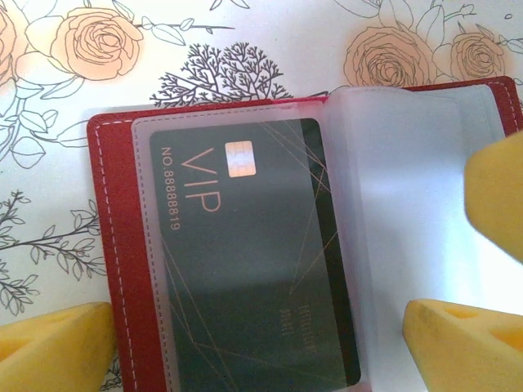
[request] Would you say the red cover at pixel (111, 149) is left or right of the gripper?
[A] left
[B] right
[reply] [A] left
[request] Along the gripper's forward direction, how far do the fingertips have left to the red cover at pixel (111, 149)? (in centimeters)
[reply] 2.1 centimeters
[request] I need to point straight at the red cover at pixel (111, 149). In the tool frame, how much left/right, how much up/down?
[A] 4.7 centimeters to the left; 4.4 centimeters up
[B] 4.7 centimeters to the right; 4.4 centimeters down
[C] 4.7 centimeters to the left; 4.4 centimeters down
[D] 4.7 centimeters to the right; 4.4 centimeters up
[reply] [A] 4.7 centimeters to the left; 4.4 centimeters up
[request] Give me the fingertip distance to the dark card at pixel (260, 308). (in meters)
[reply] 0.003 meters
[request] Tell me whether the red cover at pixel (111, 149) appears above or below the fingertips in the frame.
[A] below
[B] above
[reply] [B] above
